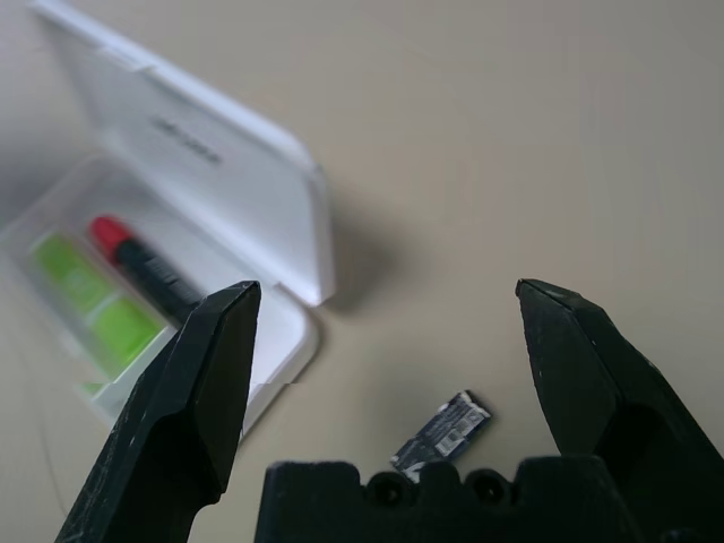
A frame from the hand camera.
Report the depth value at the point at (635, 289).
19.7 cm
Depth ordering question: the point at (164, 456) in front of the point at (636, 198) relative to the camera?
yep
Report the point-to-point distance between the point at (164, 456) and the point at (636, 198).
23.3 cm
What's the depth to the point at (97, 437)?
20.8 cm
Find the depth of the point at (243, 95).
29.2 cm
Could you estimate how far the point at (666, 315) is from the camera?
19.0 cm
